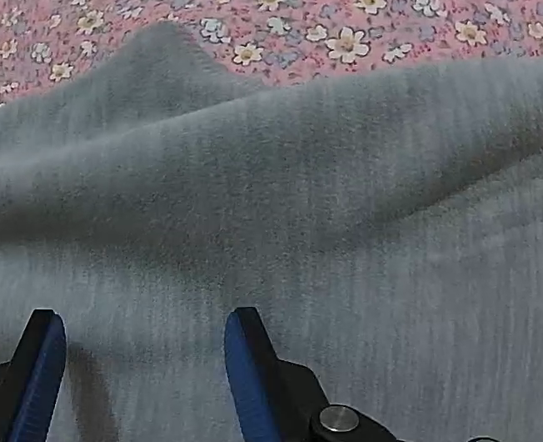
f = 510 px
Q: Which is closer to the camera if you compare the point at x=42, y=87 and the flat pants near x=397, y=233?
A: The flat pants near x=397, y=233 is closest.
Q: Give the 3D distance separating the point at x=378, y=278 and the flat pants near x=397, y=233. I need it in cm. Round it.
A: Straight line: 1 centimetre.
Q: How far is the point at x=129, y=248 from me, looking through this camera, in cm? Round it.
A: Somewhere near 12 centimetres.
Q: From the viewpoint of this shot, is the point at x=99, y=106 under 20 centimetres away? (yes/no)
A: Yes
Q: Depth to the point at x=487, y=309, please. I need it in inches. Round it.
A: About 4 inches from the camera.
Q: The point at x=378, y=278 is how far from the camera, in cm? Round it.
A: Around 11 centimetres.
